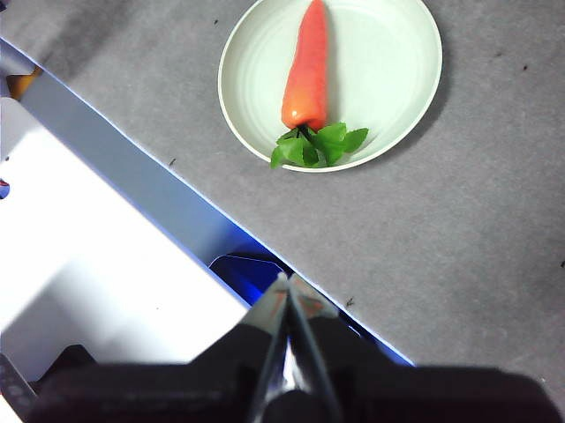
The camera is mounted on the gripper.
How much distance lies between the plate seen at (388,62) and the carrot seen at (306,66), point to point?
Answer:
around 7.8 cm
Pixel (514,19) is how far from pixel (4,319)?
Answer:
around 55.6 cm
What's the depth of the carrot seen at (306,66) in this frame?
Answer:
around 35.2 cm
Depth to the plate seen at (388,62), please.
Answer:
around 36.7 cm
what's the real distance pixel (255,403) to pixel (448,250)
Answer:
around 28.0 cm
how much behind pixel (255,403) is pixel (514,19)
Answer:
around 27.5 cm
What depth does the camera see pixel (48,18) at?
Answer:
around 48.4 cm
Say whether pixel (60,355) sits closer to the lens than pixel (448,250) does. Reply YES or NO.
Answer:
NO
